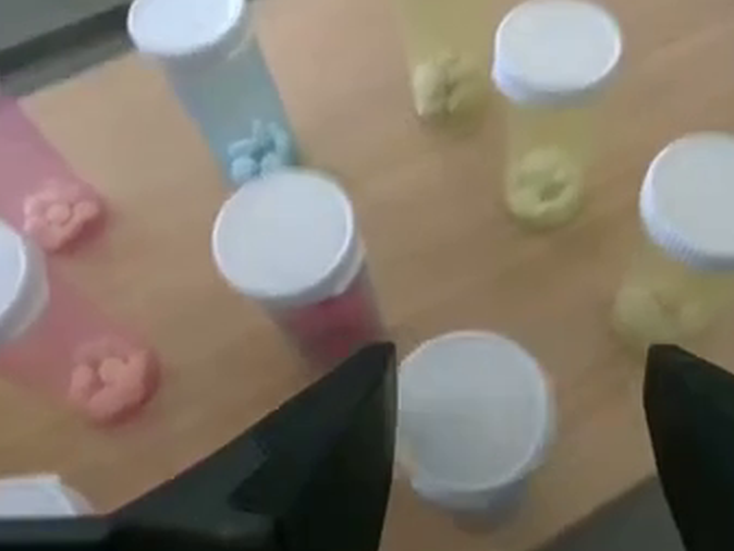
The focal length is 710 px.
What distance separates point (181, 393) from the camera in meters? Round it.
0.19
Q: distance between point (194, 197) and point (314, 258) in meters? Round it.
0.10
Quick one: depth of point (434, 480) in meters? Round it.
0.14
